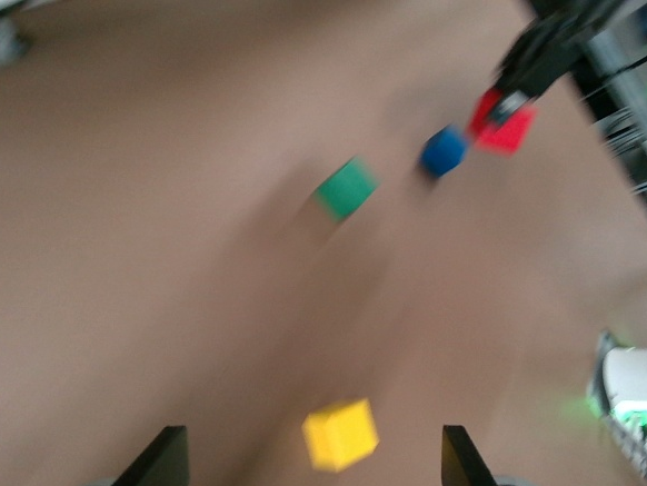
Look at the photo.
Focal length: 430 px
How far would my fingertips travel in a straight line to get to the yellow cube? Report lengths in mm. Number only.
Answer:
276
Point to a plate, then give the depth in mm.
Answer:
plate not visible
